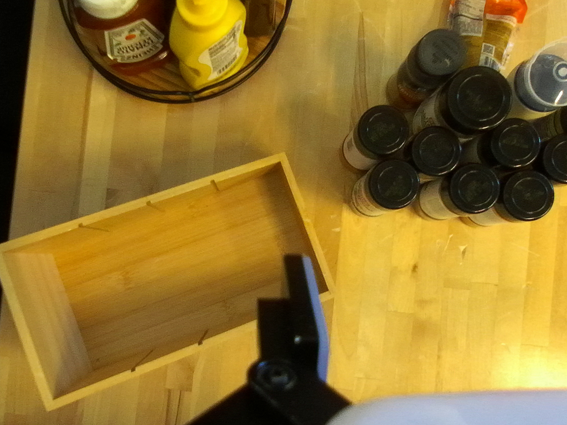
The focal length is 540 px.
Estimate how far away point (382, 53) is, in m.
0.581
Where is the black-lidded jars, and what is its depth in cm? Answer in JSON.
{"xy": [476, 99], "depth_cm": 44.8}
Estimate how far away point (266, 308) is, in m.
0.134
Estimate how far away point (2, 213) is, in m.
0.846
